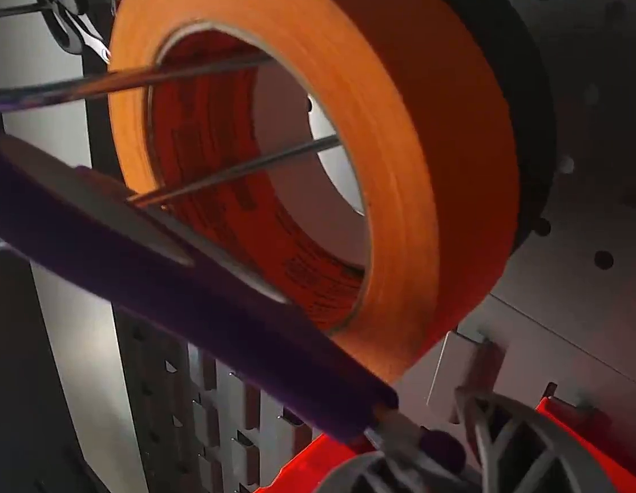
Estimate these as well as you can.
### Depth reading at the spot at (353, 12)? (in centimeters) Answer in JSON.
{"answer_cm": 10.6}

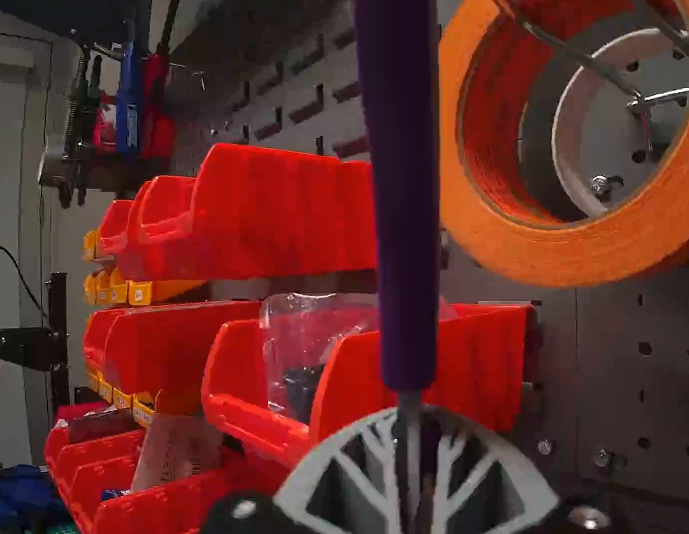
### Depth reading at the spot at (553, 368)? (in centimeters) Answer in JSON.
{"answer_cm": 26.8}

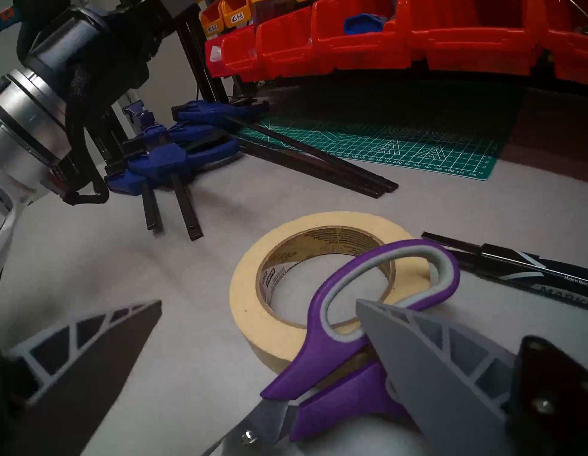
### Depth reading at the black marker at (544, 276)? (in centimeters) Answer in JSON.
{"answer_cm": 14.3}

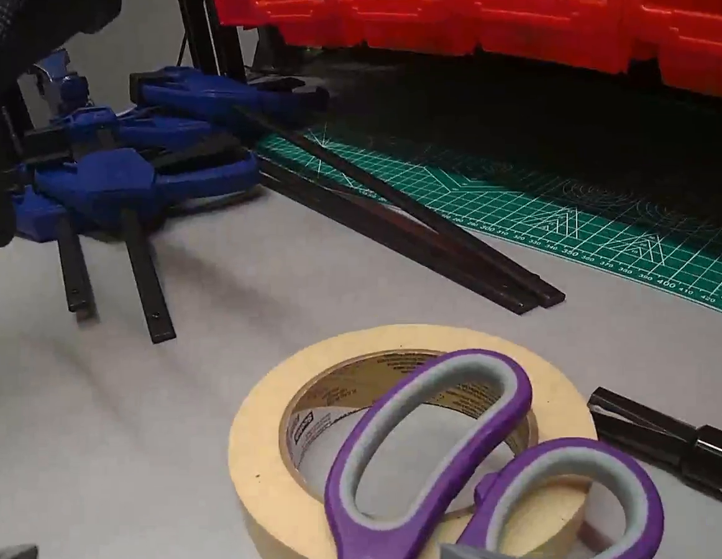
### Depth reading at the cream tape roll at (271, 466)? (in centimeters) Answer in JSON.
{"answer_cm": 18.2}

